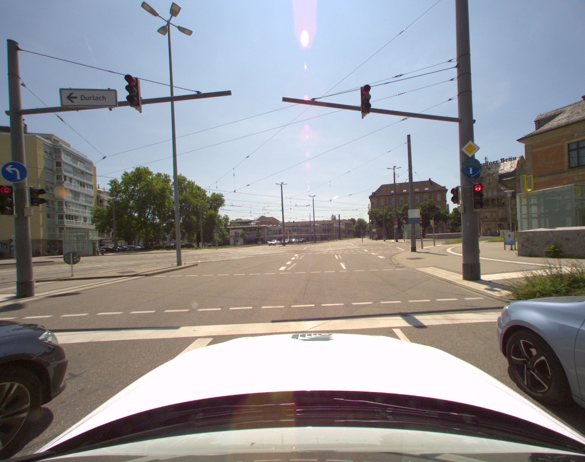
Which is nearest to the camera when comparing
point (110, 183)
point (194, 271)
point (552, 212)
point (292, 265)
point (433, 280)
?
point (433, 280)

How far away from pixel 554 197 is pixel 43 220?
2963 inches

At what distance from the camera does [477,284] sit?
7.21 metres

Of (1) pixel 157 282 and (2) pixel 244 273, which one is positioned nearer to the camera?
(1) pixel 157 282

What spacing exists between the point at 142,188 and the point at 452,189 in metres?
62.2

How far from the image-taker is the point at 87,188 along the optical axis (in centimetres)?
6460

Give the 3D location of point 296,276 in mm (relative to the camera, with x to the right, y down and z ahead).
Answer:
(209, 1872, 10258)

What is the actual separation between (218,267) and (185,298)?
7854mm

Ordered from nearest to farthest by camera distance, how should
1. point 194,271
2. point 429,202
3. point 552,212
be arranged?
point 194,271, point 552,212, point 429,202

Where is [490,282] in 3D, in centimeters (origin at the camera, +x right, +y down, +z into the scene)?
(619, 159, 738)

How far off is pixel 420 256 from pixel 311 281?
1127 centimetres

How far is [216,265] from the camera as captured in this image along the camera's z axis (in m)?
15.6

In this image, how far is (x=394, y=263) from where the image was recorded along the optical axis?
1440 cm

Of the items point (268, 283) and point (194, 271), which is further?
point (194, 271)

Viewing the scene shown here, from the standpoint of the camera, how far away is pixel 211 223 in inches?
2921

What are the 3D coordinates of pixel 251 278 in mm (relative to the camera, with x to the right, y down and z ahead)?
(-1614, 1910, 10315)

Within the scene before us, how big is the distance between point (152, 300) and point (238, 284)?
8.89 ft

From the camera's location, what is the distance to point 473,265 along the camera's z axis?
36.2 ft

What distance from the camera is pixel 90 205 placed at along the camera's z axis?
65361mm

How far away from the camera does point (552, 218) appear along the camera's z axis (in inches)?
668

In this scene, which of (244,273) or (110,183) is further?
(110,183)

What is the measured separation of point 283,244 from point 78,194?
4819 cm

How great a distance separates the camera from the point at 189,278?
35.3 feet
